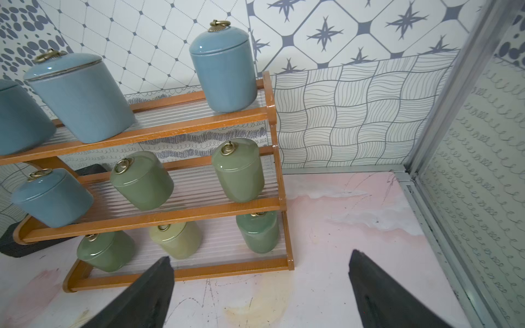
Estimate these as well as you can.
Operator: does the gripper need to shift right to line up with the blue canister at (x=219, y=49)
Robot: no
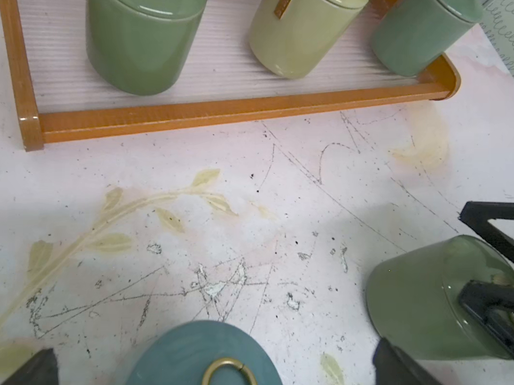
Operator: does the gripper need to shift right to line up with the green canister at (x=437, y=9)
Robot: yes
